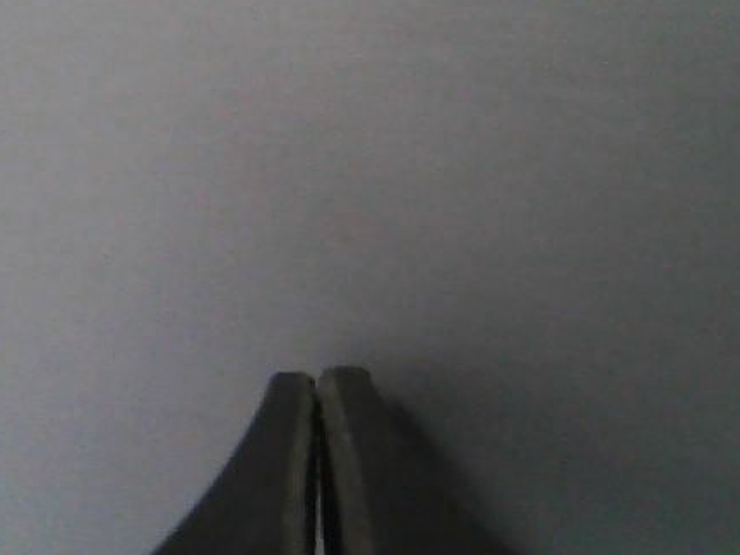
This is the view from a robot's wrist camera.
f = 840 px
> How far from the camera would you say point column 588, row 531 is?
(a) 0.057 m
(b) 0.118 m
b
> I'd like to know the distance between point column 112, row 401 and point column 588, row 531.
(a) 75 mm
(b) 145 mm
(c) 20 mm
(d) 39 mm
a
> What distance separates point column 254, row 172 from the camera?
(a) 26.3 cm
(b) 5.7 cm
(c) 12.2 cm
c
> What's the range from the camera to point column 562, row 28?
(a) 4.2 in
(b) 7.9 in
a
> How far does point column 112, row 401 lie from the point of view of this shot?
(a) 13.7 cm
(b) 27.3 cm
a
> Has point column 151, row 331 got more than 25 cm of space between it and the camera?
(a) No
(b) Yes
a
